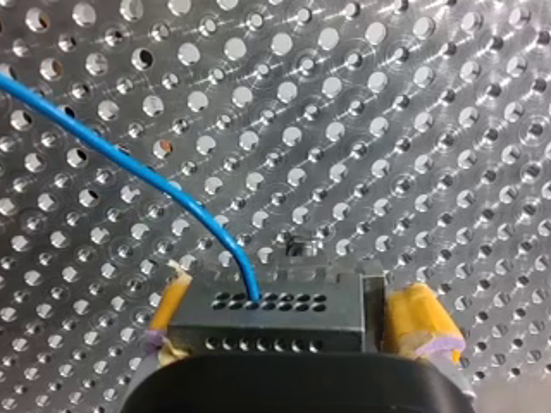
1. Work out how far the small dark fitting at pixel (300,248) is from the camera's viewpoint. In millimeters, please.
about 255 mm
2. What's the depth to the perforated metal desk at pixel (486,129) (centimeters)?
about 23.8 cm
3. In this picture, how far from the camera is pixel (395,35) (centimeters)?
about 22.3 cm
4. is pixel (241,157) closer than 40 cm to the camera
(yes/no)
yes
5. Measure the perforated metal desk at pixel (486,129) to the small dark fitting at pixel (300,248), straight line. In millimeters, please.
about 103 mm
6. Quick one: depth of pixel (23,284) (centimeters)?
about 27.2 cm
